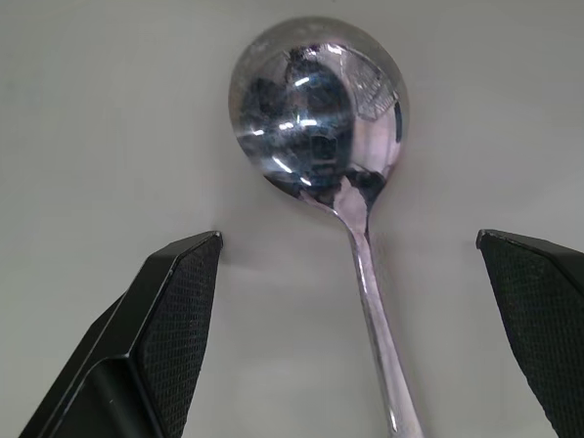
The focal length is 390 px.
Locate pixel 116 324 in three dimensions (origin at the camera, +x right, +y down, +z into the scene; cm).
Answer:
(-2.8, 1.7, 6.0)

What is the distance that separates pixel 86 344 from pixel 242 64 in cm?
7.1

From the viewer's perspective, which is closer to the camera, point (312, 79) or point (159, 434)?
point (159, 434)

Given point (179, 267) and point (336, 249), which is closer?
point (179, 267)

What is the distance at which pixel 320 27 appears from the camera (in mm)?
96

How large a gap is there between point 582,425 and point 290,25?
0.10 m

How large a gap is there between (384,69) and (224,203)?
0.05 meters

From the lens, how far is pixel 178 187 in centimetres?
9.9

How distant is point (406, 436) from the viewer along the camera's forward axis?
0.330 ft

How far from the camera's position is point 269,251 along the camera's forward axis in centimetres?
10.5

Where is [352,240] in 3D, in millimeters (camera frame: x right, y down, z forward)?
(16, 6, 105)

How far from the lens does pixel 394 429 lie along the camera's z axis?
101mm

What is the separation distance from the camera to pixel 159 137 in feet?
0.32

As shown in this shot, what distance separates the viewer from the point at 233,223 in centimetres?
10.3

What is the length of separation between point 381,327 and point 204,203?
2.25 inches

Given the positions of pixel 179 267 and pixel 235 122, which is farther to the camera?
pixel 235 122

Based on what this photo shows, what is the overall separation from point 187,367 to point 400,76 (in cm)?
8.7

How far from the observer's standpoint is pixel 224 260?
0.343ft

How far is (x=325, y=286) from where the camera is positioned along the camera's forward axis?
0.11 metres

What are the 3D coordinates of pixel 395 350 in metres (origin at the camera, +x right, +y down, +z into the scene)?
(0.028, 0.035, 0.103)
